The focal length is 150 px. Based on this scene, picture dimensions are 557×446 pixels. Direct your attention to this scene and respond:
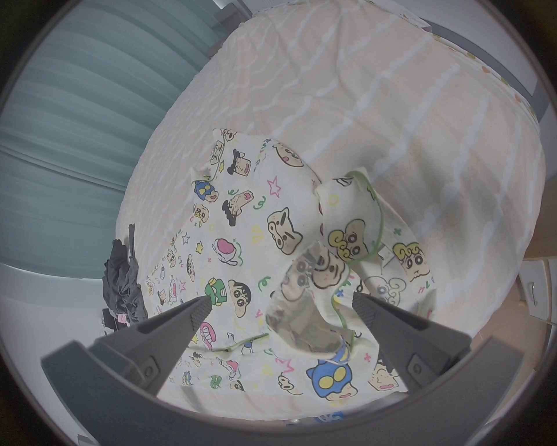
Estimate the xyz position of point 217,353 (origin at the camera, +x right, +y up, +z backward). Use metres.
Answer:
(-0.100, -0.213, -0.188)

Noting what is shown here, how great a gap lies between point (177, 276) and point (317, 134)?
379 mm

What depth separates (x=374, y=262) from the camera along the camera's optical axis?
13.0cm

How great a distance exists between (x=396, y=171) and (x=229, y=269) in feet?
0.834

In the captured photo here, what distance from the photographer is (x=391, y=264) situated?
12.2 cm

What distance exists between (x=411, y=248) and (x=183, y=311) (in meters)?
0.189

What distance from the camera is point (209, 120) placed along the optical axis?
13.43 inches

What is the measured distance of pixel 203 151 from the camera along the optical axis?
1.039 ft

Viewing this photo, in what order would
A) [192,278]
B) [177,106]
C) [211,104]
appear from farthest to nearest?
1. [177,106]
2. [211,104]
3. [192,278]

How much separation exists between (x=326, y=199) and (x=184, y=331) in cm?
15.4

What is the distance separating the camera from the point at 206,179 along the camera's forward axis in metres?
0.273

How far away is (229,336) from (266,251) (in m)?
0.160

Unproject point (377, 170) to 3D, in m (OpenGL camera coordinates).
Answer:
(0.114, 0.060, -0.148)

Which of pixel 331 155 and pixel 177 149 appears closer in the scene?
pixel 331 155

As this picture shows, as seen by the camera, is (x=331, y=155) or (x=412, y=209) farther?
(x=331, y=155)

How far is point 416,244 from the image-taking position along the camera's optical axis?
0.384ft

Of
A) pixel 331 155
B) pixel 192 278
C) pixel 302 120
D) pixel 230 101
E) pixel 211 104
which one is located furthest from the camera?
pixel 211 104

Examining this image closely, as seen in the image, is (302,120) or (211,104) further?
(211,104)

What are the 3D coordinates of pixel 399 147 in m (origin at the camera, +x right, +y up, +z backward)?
(0.143, 0.089, -0.136)

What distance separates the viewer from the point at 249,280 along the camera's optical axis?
19.4 centimetres

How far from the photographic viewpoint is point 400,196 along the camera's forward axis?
13.4 centimetres

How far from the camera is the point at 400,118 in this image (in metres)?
0.128

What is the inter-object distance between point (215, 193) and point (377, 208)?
0.800ft
